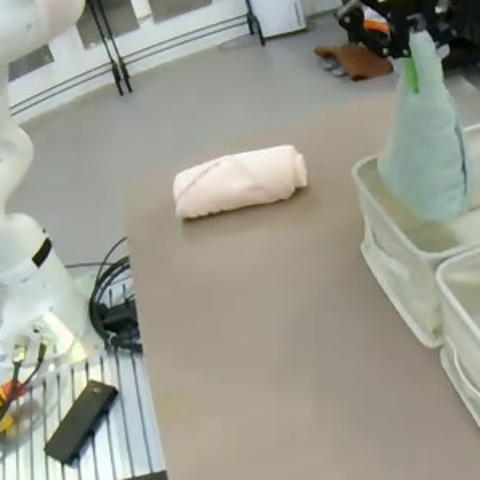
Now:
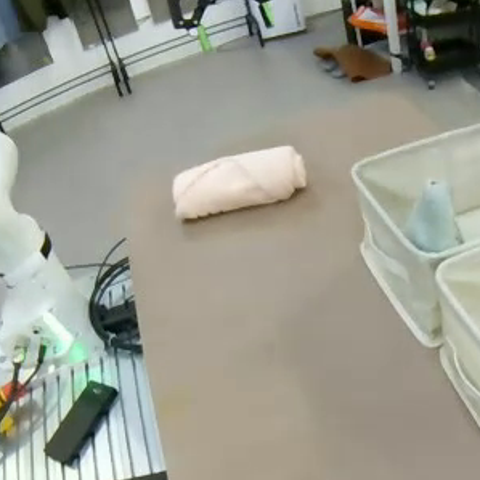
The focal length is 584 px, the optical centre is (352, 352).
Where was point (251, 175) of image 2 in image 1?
[251, 174]
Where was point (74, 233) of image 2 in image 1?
[74, 232]
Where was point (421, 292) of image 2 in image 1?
[421, 293]
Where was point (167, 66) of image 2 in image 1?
[168, 65]
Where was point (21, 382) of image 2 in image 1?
[21, 381]
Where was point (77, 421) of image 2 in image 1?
[77, 420]
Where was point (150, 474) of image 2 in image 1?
[149, 473]
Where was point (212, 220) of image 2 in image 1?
[213, 220]
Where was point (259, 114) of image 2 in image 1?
[259, 113]
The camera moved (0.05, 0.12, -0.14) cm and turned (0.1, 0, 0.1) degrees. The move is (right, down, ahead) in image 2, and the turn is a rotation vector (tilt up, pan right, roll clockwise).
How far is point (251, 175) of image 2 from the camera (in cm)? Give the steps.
Match in image 1: (251, 174)
Lens distortion: too large to triangulate
Depth by eye ≈ 88.5 cm
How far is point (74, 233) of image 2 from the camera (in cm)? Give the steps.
Match in image 1: (74, 232)
Lens distortion: too large to triangulate
Depth by eye ≈ 247.5 cm
